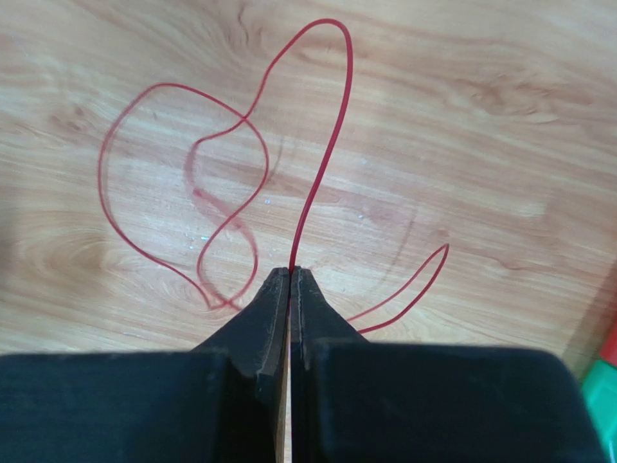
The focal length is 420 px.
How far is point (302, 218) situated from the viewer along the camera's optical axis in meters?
0.307

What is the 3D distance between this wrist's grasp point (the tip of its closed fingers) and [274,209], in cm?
16.0

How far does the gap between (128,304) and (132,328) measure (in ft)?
0.070

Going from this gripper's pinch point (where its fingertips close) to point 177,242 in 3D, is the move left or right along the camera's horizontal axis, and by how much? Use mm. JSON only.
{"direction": "left", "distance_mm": 91}

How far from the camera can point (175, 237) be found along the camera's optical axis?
307 millimetres

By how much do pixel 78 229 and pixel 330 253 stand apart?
0.191m

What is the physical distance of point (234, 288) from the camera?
319 mm

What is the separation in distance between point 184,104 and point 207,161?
0.041 metres

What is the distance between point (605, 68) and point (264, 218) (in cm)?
25.7

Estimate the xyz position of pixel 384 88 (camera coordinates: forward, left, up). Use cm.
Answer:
(28.6, -5.1, 9.8)

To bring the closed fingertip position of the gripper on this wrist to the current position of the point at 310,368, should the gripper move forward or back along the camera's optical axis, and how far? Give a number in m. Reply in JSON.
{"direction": "back", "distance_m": 0.108}

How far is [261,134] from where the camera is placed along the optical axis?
0.290m

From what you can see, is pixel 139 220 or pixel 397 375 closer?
pixel 397 375

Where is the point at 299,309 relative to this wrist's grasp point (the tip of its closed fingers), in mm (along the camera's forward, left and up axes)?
(-48, -6, -2)

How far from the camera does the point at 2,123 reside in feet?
0.917

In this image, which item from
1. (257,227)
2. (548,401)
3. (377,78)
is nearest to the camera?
(548,401)

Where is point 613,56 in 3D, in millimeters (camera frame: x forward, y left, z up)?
(287, -206, 118)

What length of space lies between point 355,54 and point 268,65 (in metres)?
0.059

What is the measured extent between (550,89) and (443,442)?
0.325m

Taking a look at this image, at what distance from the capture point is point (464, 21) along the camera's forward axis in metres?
0.277

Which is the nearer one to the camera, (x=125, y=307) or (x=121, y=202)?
(x=121, y=202)

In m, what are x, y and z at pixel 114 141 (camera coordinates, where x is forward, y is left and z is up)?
(0.286, 0.138, 0.064)

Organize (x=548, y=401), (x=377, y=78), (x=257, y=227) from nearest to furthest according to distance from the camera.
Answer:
1. (x=548, y=401)
2. (x=377, y=78)
3. (x=257, y=227)

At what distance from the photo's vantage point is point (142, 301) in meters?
0.318

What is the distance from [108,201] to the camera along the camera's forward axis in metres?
0.297

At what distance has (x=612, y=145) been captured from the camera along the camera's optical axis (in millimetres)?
303

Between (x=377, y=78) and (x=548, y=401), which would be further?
(x=377, y=78)
